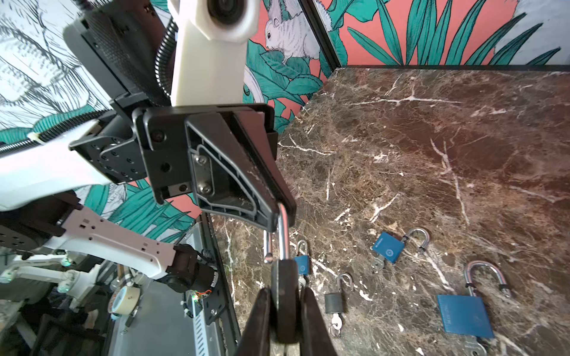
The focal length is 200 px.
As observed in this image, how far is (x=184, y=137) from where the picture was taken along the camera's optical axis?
0.13 meters

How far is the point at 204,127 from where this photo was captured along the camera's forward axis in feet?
0.39

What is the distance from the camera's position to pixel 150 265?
414 mm

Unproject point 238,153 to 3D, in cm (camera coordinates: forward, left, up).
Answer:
(11.2, 2.5, 1.6)

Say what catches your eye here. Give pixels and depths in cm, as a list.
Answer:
- table (431, 154): 37.2 cm
- small padlock (283, 276): 8.3 cm

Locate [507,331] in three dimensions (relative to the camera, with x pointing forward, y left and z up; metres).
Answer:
(0.224, -0.253, -0.155)

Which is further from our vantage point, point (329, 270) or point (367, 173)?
point (367, 173)

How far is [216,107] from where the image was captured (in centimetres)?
13.8

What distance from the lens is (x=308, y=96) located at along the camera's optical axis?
803 millimetres

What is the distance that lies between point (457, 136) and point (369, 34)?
0.40 m

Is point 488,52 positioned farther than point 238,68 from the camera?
Yes

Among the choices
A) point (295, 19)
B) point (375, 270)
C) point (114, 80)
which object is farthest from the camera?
point (295, 19)

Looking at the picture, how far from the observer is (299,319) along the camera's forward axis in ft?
0.25

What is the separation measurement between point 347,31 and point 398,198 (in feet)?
1.78

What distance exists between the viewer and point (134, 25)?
0.15 m

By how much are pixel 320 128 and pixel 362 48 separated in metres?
0.28

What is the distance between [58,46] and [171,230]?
22.61 inches

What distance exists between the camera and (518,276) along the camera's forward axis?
0.24 meters
